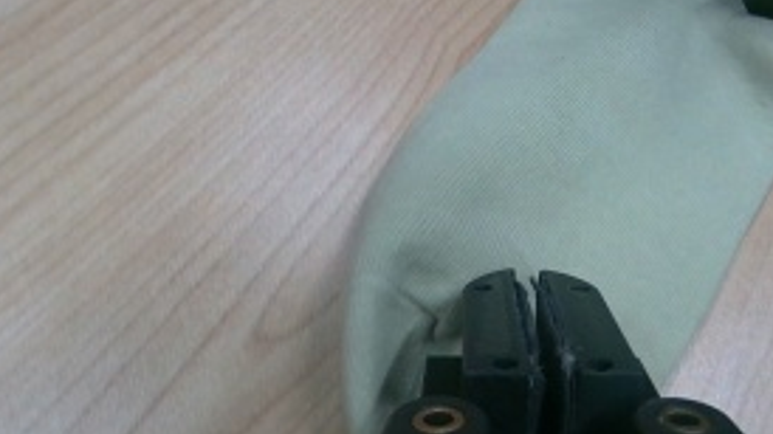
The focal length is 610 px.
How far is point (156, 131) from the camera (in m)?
0.119
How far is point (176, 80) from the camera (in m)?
0.125
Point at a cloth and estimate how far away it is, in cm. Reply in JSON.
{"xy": [585, 162], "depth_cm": 12.1}
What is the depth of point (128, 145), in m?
0.117
